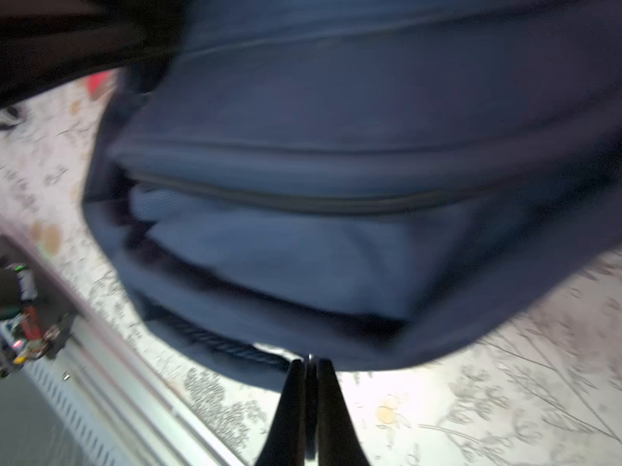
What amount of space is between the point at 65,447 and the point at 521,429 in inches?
18.06

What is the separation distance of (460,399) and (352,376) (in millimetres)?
72

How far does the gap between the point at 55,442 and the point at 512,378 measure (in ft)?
1.581

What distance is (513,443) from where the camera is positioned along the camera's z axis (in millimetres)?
164

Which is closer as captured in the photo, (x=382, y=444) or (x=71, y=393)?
(x=382, y=444)

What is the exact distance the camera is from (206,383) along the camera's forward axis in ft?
0.818

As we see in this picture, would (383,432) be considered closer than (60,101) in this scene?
Yes

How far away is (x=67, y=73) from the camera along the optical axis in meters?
0.080

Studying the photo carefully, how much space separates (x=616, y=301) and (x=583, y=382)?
48 mm

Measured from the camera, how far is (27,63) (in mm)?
75

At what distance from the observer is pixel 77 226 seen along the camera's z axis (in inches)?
12.93

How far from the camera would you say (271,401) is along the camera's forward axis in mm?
224

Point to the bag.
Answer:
(347, 120)

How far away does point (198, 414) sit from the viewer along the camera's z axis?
25.1cm

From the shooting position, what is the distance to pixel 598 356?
151mm

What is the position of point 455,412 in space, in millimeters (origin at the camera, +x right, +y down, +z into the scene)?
(96, 112, 175)

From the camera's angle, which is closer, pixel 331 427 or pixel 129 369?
pixel 331 427

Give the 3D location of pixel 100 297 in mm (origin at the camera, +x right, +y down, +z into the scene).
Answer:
(-245, 70, 307)
